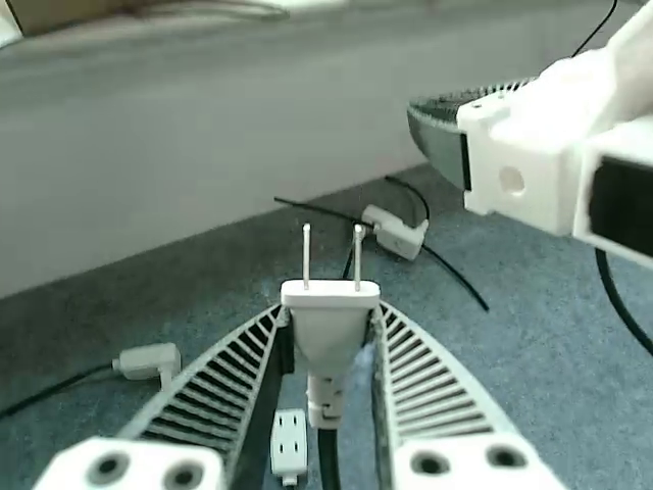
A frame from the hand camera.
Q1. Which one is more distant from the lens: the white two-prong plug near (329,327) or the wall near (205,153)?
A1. The wall is more distant.

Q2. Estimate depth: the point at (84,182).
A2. The depth is 44.0 cm.

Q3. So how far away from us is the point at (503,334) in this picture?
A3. The camera is 47.9 cm from the point at (503,334).

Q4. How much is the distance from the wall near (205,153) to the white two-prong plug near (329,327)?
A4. Approximately 38.9 cm.

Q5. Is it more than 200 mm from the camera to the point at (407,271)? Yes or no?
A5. yes

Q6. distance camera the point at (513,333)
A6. I'd estimate 48.1 cm.

